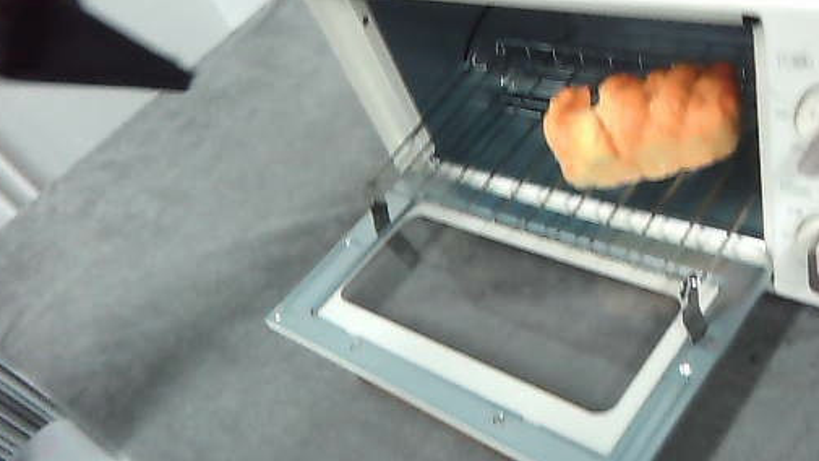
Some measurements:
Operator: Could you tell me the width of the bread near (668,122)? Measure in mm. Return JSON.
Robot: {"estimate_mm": 57}
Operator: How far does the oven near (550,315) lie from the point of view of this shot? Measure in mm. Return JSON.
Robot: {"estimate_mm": 489}
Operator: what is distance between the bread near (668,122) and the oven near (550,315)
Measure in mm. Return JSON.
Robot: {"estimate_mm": 151}
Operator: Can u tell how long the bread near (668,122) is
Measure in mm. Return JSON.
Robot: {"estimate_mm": 104}
